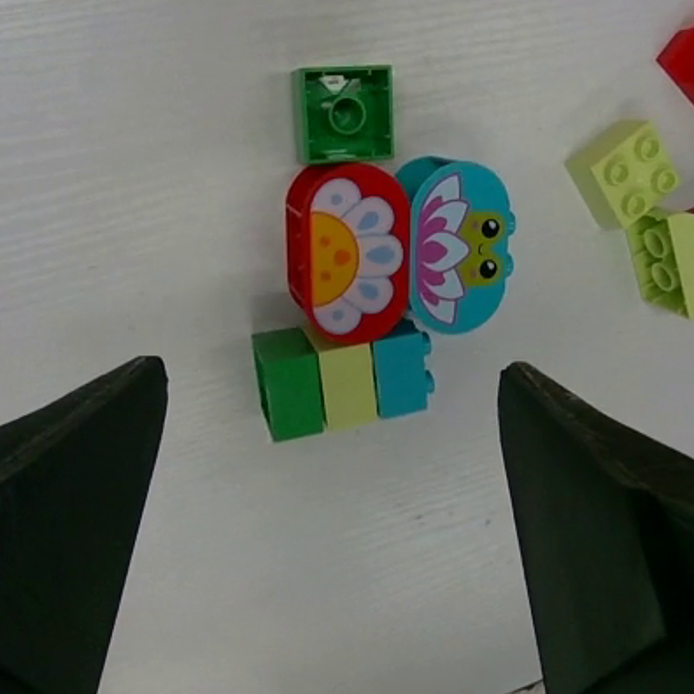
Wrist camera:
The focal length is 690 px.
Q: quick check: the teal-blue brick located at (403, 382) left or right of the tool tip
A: Right
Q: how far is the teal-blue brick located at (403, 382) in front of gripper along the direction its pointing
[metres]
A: Approx. 0.054 m
